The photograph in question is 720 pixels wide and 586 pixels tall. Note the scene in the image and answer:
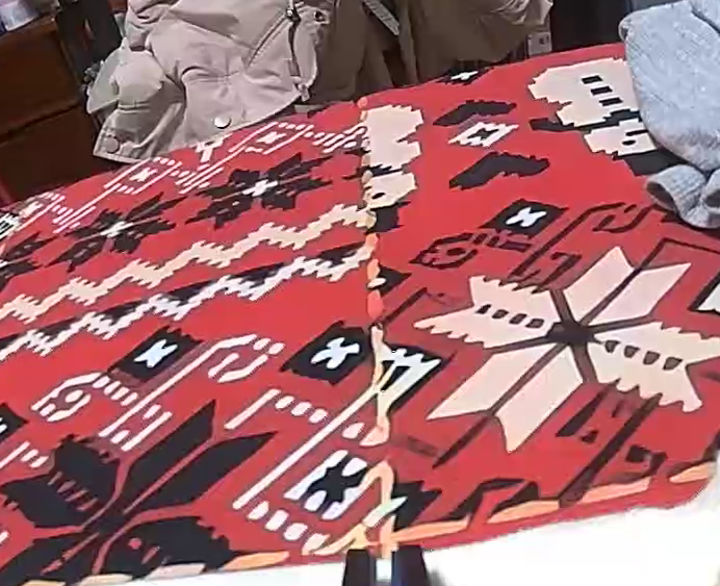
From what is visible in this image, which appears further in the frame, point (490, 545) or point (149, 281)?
point (149, 281)

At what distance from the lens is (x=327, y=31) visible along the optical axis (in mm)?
813

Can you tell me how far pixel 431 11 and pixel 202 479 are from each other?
81.1cm

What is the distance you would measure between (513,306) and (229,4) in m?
0.71

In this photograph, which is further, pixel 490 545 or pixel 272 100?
pixel 272 100

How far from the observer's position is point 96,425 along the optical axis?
26.3 centimetres

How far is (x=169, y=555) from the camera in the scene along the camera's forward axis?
0.20 meters

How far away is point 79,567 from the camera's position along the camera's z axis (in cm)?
20.7

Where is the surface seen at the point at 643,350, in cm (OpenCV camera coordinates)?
(8.4, 1.6, 21.9)

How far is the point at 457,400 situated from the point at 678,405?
0.07 m

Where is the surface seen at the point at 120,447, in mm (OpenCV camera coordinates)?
(-81, 51, 249)

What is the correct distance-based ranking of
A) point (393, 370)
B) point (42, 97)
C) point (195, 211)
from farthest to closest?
point (42, 97) → point (195, 211) → point (393, 370)

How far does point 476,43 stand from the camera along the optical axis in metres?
0.98

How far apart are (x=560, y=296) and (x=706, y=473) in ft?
0.29

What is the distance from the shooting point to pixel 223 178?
0.41m

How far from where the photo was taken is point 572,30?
55.19 inches

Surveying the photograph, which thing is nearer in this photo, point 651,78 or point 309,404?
point 309,404

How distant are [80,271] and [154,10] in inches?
28.86

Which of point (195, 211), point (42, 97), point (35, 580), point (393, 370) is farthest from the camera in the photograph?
point (42, 97)

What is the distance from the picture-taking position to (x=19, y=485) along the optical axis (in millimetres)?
246

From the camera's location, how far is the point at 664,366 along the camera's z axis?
211 mm

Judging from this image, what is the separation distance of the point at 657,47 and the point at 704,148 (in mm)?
105

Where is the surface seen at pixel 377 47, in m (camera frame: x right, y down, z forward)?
(0.019, -0.291, 0.883)
